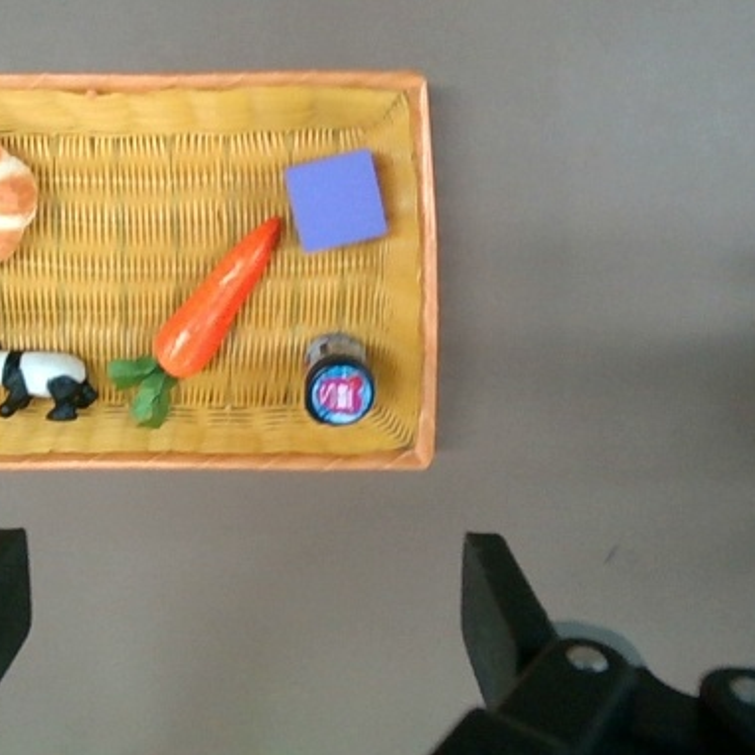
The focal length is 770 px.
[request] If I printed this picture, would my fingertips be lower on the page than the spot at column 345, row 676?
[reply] no
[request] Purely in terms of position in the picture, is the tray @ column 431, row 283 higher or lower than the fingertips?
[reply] higher
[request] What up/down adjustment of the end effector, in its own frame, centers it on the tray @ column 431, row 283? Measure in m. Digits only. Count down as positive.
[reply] -0.035
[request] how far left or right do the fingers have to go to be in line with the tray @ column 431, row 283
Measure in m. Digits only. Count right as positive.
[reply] 0.107
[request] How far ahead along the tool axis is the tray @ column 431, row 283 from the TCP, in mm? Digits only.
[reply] 376
